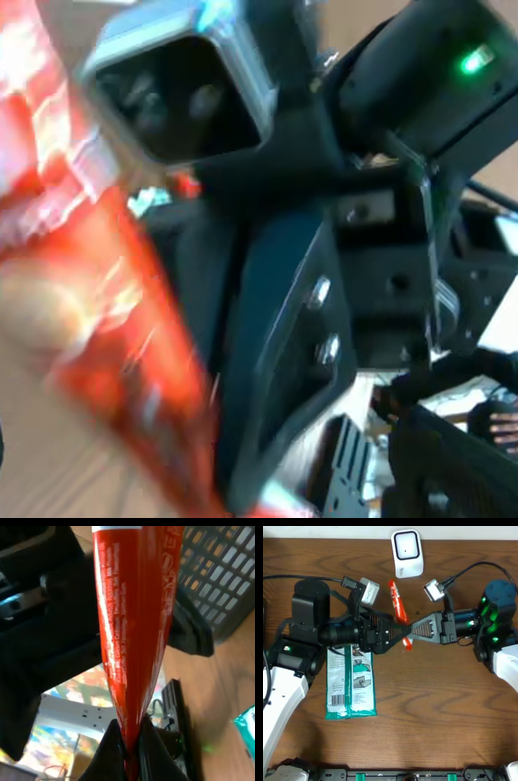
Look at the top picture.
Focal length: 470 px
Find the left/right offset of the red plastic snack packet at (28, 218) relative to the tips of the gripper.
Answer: Left 2.3 centimeters.
